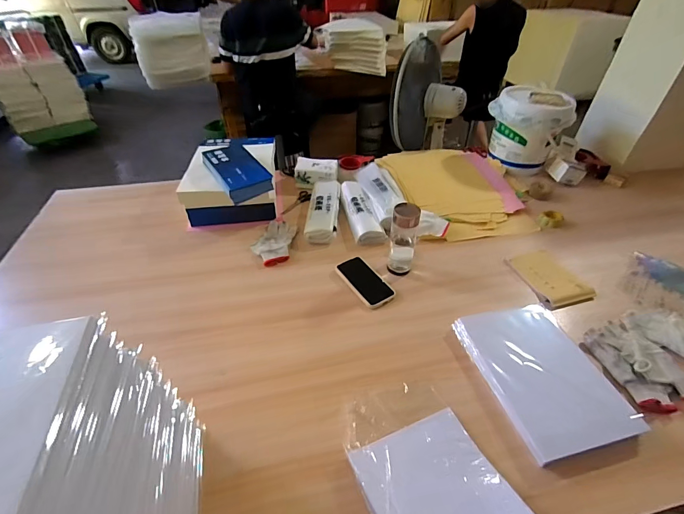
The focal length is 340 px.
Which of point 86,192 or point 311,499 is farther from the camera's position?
point 86,192

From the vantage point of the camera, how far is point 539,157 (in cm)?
127.4

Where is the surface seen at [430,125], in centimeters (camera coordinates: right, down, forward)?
(37.5, -55.6, 146.0)

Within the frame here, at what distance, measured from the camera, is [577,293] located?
855mm

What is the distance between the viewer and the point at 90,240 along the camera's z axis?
3.117 ft

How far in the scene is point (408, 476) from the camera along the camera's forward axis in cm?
52.4

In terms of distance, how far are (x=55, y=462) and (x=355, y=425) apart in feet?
1.442

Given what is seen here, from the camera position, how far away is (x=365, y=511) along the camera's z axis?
51.0cm

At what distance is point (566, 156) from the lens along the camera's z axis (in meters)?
1.302

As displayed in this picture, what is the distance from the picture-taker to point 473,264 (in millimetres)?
939

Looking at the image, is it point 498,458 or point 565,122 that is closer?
point 498,458

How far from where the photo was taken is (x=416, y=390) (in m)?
0.669

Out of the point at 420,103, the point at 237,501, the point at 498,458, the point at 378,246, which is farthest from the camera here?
the point at 420,103

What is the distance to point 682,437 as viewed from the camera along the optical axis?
2.017 ft

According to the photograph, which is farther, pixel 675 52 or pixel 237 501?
pixel 675 52

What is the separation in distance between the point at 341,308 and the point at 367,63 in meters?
2.158

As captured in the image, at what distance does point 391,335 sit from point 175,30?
2.226 metres

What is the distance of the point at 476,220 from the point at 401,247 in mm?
365

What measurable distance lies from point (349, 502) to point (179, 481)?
248mm

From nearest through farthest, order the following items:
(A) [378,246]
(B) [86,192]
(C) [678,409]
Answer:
(C) [678,409] → (A) [378,246] → (B) [86,192]

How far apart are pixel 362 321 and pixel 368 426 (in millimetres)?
240

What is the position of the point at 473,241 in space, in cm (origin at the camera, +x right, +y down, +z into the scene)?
(38.7, -4.5, 101.4)

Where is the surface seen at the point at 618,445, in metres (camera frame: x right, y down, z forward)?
(0.477, 0.324, 0.595)
